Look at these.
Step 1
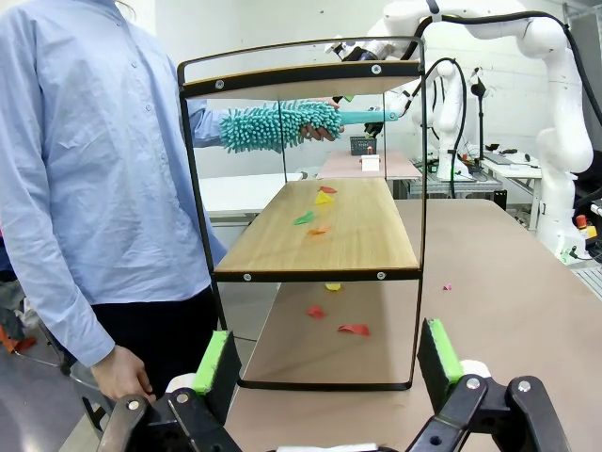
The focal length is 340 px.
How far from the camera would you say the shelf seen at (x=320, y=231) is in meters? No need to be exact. 0.4 metres
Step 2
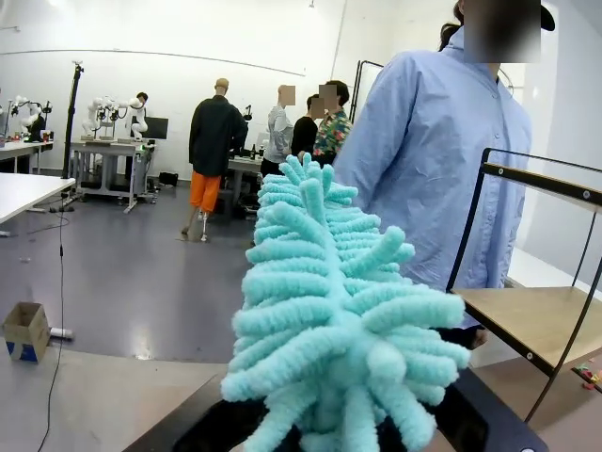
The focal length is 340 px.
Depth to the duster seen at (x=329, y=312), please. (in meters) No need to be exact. 0.1 metres
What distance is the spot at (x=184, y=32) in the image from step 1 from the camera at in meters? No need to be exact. 2.0 metres
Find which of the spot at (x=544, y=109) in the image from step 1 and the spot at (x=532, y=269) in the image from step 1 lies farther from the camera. the spot at (x=544, y=109) in the image from step 1
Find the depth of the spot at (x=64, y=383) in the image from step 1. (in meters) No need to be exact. 1.4 metres
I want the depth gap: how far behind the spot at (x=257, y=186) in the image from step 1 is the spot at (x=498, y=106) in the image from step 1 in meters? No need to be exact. 1.6 metres
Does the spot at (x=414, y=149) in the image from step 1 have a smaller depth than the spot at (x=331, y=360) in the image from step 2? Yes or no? no
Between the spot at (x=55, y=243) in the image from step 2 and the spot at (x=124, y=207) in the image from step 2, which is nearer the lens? the spot at (x=55, y=243) in the image from step 2
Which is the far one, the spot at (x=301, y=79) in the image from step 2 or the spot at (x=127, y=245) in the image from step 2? the spot at (x=301, y=79) in the image from step 2
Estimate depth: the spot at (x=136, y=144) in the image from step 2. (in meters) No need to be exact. 4.5 metres
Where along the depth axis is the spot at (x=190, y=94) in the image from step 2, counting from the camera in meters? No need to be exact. 5.6 metres
